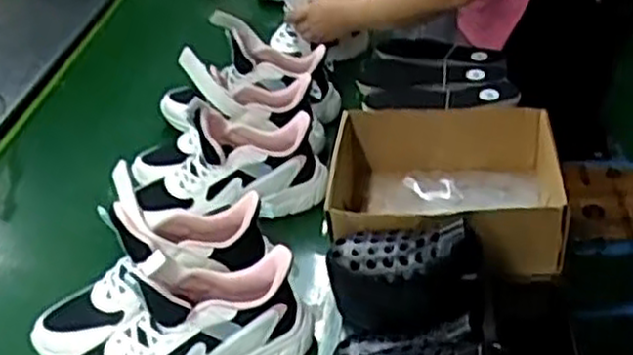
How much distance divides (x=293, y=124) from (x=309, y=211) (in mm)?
122

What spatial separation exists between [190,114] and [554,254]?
0.479m

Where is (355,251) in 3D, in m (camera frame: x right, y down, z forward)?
(0.041, 0.075, 0.772)

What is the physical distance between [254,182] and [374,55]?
341mm

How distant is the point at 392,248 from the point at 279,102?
0.414 m

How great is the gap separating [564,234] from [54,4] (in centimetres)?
130.5

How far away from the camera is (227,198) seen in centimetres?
99.3

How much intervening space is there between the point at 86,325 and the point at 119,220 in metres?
0.114

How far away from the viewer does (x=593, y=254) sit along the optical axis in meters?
1.111

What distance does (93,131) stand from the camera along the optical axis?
1290 mm

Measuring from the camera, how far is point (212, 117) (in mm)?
1000

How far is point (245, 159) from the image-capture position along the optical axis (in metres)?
0.986

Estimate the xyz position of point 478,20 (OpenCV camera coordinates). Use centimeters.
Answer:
(28.1, -27.1, 129.2)

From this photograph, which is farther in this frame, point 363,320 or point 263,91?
point 263,91

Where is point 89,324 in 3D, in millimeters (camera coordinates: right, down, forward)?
(-230, 152, 823)

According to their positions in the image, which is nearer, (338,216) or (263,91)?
(338,216)

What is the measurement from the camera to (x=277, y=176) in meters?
1.003

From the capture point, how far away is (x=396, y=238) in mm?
772

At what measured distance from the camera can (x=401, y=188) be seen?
1.000 meters

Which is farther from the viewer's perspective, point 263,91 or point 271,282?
point 263,91

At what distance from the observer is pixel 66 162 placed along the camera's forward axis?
1278mm
